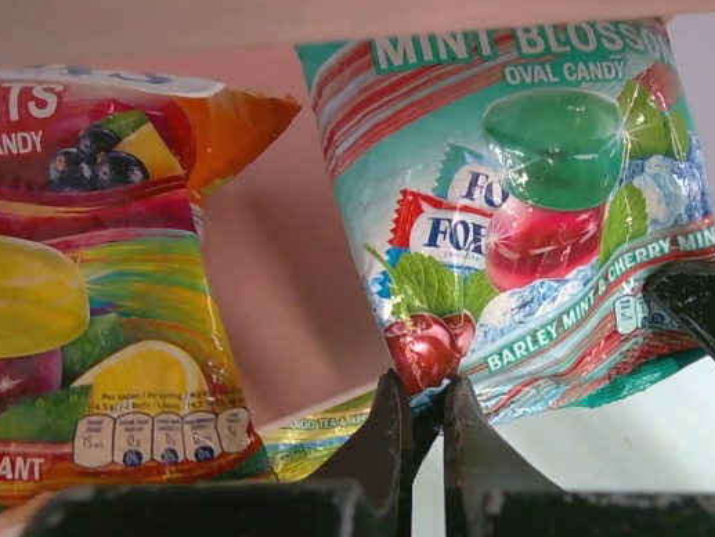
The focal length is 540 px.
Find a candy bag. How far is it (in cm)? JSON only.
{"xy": [517, 169], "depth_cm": 13.6}
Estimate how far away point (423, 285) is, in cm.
13.1
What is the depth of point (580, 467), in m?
0.424
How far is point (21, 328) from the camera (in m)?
0.124
